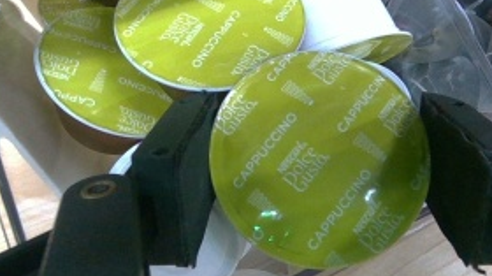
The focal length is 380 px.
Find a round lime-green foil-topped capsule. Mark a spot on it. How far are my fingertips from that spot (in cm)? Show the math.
Where the fingertips would meet: at (310, 110), depth: about 10.8 cm
Round lime-green foil-topped capsule: at (320, 157), depth: about 8.1 cm
Forward = object depth - fingertip depth = 8.1 - 10.8 = -2.7 cm
Right of the fingertips: about 0.1 cm
Down from the fingertips: about 1.1 cm
Straight-line distance = sqrt(forward^2 + right^2 + down^2) = sqrt((-2.7)^2 + 0.1^2 + 1.1^2) = 2.9 cm
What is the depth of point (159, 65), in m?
0.095
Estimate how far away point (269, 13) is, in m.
0.108
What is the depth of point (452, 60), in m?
0.141
